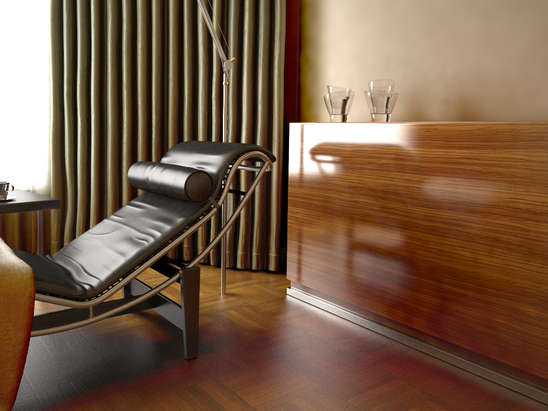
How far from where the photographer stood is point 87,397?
164 centimetres

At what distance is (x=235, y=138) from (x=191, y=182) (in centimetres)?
118

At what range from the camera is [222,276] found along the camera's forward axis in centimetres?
263

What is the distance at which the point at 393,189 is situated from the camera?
80.2 inches

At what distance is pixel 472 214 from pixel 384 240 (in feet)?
1.39

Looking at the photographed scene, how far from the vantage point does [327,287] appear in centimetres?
240

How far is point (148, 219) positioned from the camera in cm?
202

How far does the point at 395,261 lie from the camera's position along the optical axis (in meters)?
2.06

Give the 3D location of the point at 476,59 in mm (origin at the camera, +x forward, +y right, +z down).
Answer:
(2159, 895, -644)

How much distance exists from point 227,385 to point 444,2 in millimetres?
1885

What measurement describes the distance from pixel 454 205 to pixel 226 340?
104 cm

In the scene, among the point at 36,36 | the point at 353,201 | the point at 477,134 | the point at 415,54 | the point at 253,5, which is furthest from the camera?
the point at 36,36

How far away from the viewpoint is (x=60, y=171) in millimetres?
3197

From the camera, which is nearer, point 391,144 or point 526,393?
point 526,393

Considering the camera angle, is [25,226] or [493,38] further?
[25,226]

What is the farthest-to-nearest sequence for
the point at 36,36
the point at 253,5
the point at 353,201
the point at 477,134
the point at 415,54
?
the point at 36,36
the point at 253,5
the point at 415,54
the point at 353,201
the point at 477,134

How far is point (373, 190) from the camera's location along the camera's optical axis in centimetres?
212

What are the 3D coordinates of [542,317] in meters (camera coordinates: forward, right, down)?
(1.62, 0.85, 0.35)

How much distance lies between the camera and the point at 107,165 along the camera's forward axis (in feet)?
10.2

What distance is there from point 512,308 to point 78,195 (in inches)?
99.3

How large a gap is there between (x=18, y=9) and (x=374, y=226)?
2556mm

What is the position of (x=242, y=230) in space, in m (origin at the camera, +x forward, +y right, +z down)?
(3.03, -0.19, 0.15)
